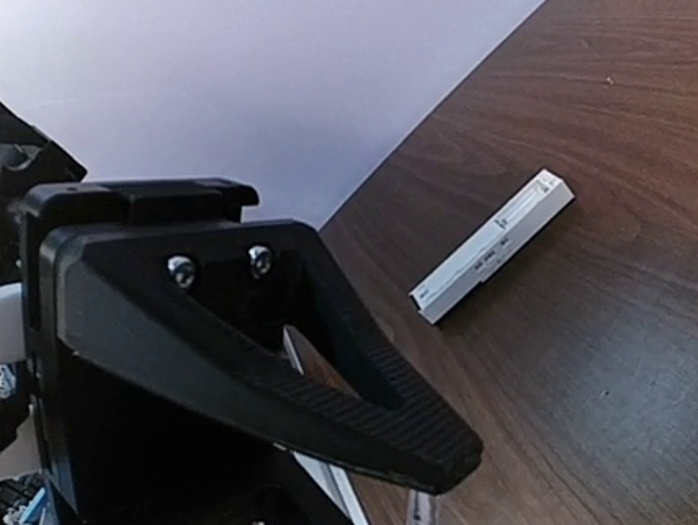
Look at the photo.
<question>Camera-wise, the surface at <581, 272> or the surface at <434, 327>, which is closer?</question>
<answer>surface at <581, 272></answer>
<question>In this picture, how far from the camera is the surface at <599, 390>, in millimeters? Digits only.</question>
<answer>287</answer>
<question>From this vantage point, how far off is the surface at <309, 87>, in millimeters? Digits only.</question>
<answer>725</answer>
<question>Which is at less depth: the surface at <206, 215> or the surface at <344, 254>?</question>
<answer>surface at <206, 215></answer>
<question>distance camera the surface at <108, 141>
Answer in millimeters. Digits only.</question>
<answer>677</answer>
